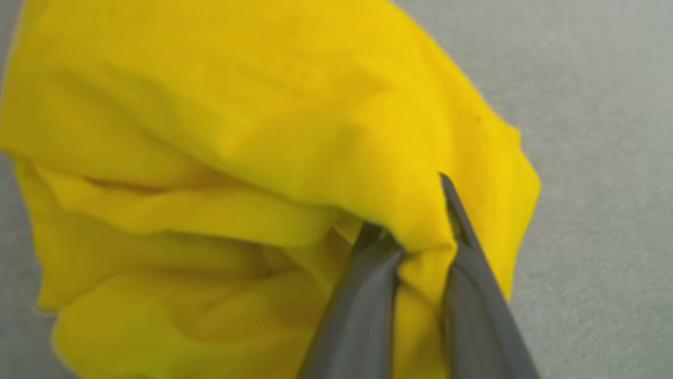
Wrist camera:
Pixel (460, 14) closer than pixel (25, 377)? Reply YES or NO.
=> NO
How much distance separates the camera from pixel (656, 266)? Roughly is fine. Answer in a sentence.
=> The range from the camera to pixel (656, 266) is 26 centimetres.
Please tell me the depth of pixel (35, 320) as seen from the camera. Roughly is fine. Answer in a sentence.
=> In this image, the depth of pixel (35, 320) is roughly 14 centimetres.
Along the viewing direction, how far away is pixel (652, 129)? Roughly is fine. Answer in a sentence.
=> In camera coordinates, pixel (652, 129) has a depth of 31 centimetres.
